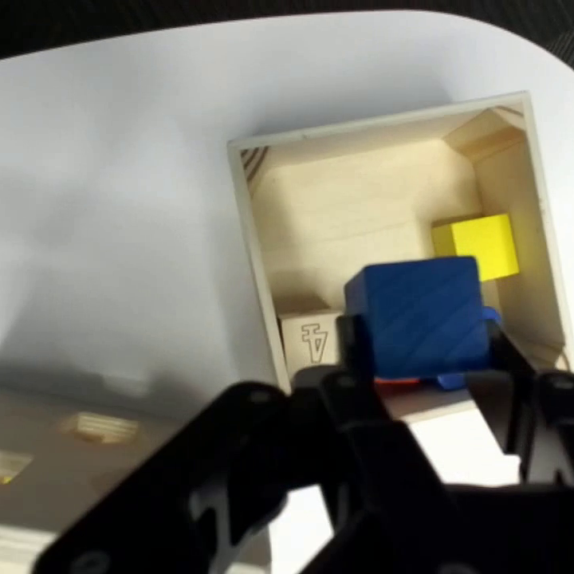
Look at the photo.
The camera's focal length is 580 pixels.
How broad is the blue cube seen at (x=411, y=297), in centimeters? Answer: 3.1
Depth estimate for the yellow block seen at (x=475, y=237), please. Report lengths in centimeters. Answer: 28.5
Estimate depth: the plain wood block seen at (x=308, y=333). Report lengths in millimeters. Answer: 272
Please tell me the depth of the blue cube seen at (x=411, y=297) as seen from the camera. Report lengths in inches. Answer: 6.0
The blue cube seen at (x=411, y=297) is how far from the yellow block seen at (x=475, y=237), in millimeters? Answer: 146
